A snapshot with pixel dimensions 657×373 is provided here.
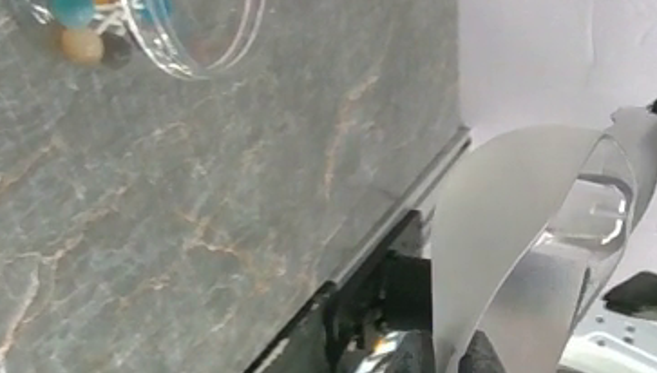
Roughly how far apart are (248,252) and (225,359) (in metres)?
0.061

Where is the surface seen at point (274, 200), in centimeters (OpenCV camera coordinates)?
(-3.1, 0.9, 48.1)

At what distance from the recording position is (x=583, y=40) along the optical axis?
2.614ft

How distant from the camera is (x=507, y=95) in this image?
2.792 feet

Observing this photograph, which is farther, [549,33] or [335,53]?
[549,33]

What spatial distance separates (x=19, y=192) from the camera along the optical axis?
303 millimetres

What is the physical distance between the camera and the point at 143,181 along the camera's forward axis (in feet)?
1.205

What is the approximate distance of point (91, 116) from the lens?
33.4 cm

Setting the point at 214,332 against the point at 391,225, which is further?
the point at 391,225

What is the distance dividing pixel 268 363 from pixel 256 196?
0.108 meters

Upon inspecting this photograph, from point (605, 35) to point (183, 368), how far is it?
0.578m

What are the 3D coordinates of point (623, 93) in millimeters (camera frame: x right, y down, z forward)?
(313, -100, 800)

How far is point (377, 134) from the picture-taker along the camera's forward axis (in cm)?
62.9

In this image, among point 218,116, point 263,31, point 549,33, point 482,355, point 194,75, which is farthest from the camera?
point 549,33

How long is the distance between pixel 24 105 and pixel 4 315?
0.076 meters

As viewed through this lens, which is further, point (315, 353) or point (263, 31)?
point (315, 353)

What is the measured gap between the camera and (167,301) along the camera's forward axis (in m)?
0.392

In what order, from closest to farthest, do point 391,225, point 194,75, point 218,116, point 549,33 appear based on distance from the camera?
point 194,75 < point 218,116 < point 391,225 < point 549,33

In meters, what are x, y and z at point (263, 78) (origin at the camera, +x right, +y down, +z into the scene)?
(-0.034, -0.060, 0.456)

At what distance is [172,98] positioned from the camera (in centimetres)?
38.1

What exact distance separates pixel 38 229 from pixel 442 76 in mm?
530

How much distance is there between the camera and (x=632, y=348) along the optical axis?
58.3cm

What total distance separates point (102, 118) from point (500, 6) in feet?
1.882
